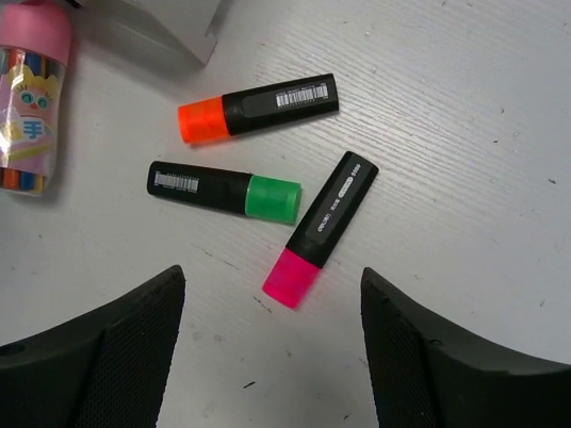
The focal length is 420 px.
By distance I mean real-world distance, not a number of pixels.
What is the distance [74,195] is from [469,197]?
0.275m

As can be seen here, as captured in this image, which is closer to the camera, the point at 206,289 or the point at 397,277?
the point at 397,277

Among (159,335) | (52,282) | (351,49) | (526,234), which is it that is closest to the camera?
(159,335)

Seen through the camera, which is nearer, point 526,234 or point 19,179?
point 526,234

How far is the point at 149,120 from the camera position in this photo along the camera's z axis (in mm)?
298

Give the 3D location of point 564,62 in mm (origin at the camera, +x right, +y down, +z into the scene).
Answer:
(166, -90, 248)

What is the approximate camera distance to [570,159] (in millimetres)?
246

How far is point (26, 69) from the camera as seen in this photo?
27.7cm

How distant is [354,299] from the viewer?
0.269 metres

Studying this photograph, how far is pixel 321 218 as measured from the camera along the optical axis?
260 millimetres

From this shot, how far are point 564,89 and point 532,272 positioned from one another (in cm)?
11.0

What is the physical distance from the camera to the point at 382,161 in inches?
10.51

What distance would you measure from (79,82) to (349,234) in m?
0.226

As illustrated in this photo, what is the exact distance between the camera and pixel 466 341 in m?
0.083

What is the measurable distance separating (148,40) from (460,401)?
30.7 cm

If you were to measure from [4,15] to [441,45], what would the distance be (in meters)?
0.283

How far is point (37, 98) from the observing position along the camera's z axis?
28.0cm

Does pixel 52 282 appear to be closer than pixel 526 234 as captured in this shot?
No

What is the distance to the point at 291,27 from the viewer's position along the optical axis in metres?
0.280

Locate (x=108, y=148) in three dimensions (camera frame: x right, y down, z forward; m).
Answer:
(-0.128, -0.047, 0.304)

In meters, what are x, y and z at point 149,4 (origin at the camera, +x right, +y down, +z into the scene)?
(-0.069, -0.106, 0.213)

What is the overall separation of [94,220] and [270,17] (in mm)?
190

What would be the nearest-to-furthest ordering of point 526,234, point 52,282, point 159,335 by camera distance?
point 159,335, point 526,234, point 52,282
